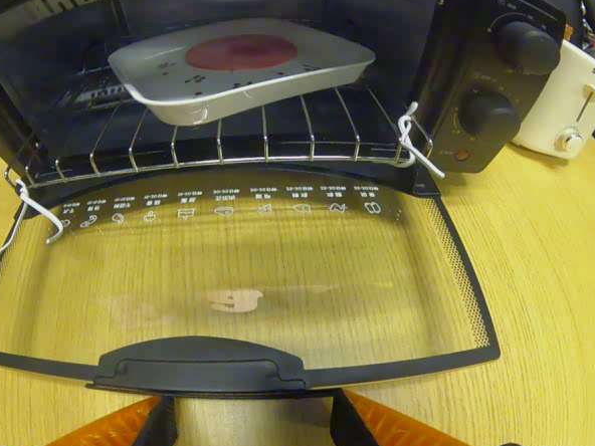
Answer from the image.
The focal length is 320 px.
Input: Estimate the distance from the camera to the spot at pixel column 9, row 298. (in cm)
Output: The z-distance from the camera to the spot at pixel column 9, row 298 is 14.5 cm.
Input: If I'm looking through this camera, how far away is the spot at pixel column 206, row 181? (in cm)
Output: The distance between the lens and the spot at pixel column 206, row 181 is 22.0 cm.
Input: Range to the spot at pixel column 115, row 386? (in cm)
Output: Looking through the camera, the spot at pixel column 115, row 386 is about 12.0 cm away.
Input: what is distance between the spot at pixel column 206, row 181 and the spot at pixel column 4, row 312
(in cm)
Output: The real-world distance between the spot at pixel column 206, row 181 and the spot at pixel column 4, row 312 is approximately 17.9 cm.
Input: Report the depth value at the spot at pixel column 349, row 50. (in cm)
Output: Relative to the camera, the spot at pixel column 349, row 50 sits at a depth of 20.9 cm.
Input: Depth to the spot at pixel column 501, row 269, please. (in cm)
Output: The spot at pixel column 501, row 269 has a depth from the camera of 18.3 cm.
Input: what is distance of the spot at pixel column 4, row 312 to the camera
(in cm)
Output: From the look of it, the spot at pixel column 4, row 312 is 13.8 cm from the camera.
